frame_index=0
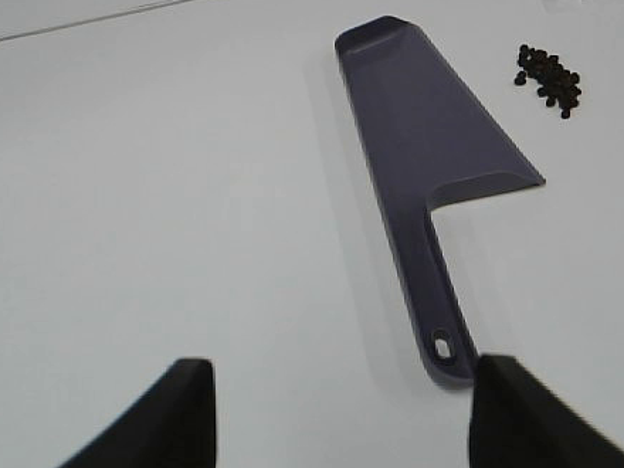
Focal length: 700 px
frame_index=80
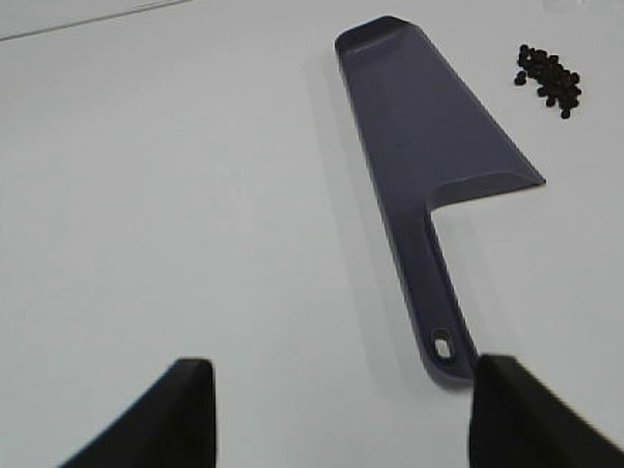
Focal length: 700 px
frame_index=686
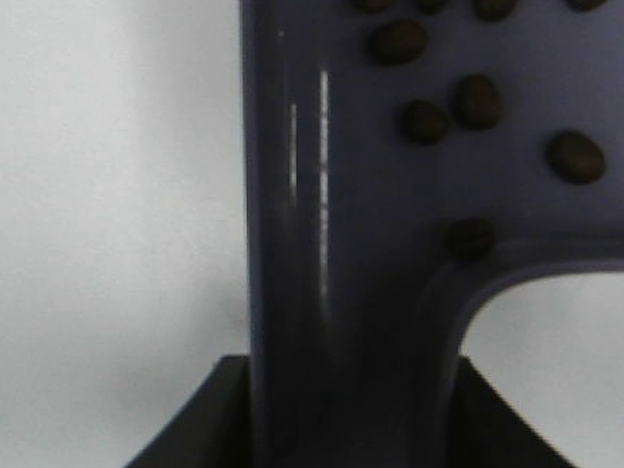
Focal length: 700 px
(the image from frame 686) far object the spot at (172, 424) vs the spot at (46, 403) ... spot at (46, 403)
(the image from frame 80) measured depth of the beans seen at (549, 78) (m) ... 0.56
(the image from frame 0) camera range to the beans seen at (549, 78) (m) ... 0.56
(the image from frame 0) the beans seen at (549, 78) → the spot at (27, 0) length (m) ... 0.53
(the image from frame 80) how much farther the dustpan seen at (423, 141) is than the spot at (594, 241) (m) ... 0.08
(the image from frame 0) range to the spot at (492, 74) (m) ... 0.57
